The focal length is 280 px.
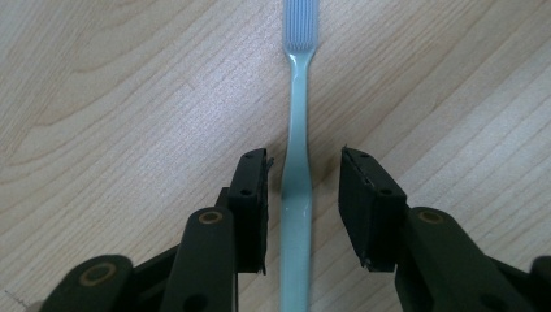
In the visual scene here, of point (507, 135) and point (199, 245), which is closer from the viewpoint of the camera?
point (199, 245)

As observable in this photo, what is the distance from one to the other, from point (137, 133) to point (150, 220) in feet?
0.128

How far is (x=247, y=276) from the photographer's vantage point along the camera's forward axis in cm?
12.8

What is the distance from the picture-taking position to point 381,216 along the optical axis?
2.81 inches

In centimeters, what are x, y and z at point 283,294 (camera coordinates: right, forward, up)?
(0.4, 12.4, -6.1)

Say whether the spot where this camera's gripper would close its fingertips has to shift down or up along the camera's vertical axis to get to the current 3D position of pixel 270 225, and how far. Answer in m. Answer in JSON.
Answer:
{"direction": "down", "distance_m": 0.022}

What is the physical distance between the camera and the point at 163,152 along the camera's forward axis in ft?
0.384

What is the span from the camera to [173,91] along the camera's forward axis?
0.364 feet

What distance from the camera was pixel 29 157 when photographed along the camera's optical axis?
121mm

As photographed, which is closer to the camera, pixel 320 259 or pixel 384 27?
pixel 384 27

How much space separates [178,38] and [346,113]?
0.070 metres

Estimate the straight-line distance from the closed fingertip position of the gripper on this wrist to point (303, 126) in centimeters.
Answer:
1.9

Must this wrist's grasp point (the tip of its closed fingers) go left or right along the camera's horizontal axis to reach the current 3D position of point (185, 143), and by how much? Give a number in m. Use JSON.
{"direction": "left", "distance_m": 0.047}

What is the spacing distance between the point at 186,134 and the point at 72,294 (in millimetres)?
73

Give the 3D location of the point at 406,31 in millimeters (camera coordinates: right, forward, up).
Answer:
(47, 101, 45)

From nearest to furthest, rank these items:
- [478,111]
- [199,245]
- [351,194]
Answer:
[199,245]
[351,194]
[478,111]

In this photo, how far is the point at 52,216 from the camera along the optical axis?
127 mm

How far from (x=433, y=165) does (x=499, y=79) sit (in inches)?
1.51

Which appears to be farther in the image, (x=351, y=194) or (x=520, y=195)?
(x=520, y=195)

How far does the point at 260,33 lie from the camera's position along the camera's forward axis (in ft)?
0.342

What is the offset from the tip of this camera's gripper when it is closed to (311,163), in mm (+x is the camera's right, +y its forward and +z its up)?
(5, 1, 5)

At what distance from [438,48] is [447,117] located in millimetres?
26

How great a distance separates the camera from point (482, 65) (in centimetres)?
10.2

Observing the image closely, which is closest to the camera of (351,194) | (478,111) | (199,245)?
(199,245)

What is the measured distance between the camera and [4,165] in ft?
0.403

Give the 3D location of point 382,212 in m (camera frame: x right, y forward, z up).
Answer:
(0.027, 0.071, -0.014)

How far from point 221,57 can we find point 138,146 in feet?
0.165
